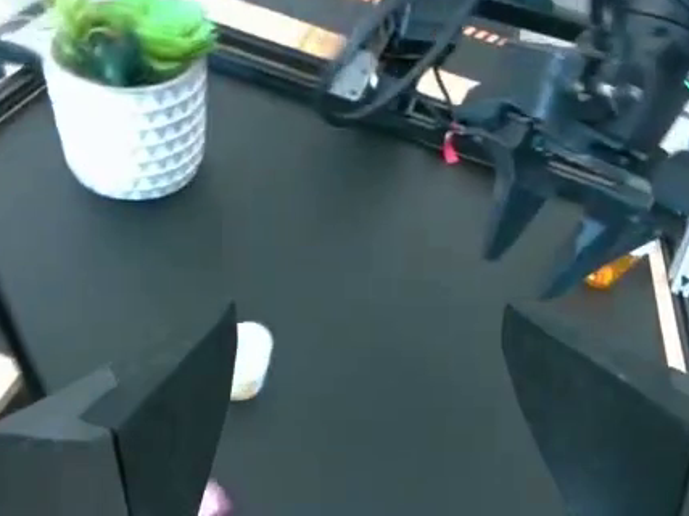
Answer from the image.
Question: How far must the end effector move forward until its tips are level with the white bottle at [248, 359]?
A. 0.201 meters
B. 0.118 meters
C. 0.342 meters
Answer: A

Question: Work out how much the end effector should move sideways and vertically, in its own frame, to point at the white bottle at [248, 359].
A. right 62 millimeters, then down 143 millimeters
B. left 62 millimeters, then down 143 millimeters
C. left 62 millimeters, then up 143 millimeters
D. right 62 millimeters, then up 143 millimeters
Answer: B

